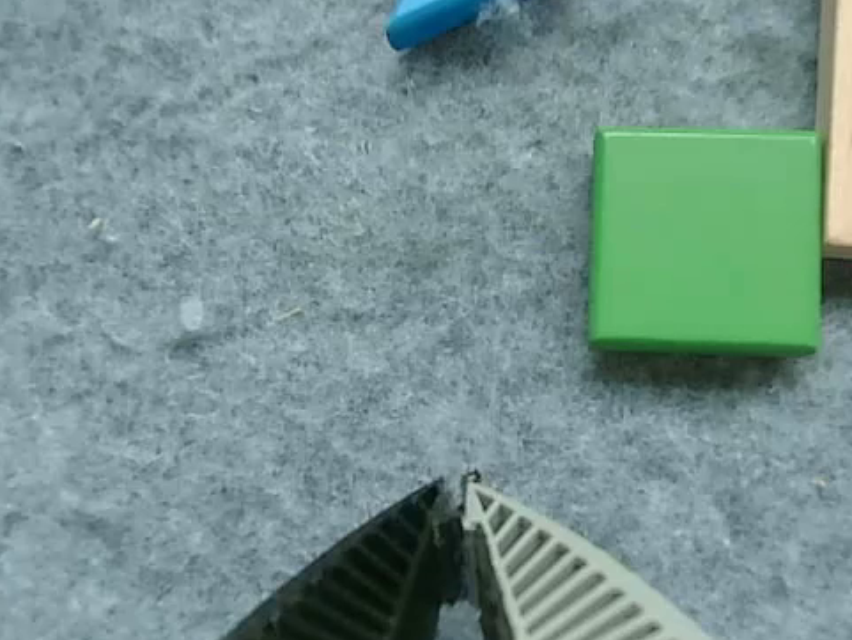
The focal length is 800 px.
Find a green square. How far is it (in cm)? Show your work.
Location: (707, 240)
Edge pixels: (590, 240), (821, 243)
Size in the image = sqrt((821 - 590)**2 + (243 - 240)**2) = 231 px
Physical size ~ 3.5 cm
Depth = focal length * physical size / size in the image = 800 * 3.5 / 231 = 12.1 cm
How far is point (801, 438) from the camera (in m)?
0.13
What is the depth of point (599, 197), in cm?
12.6
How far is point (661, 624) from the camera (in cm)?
9.2
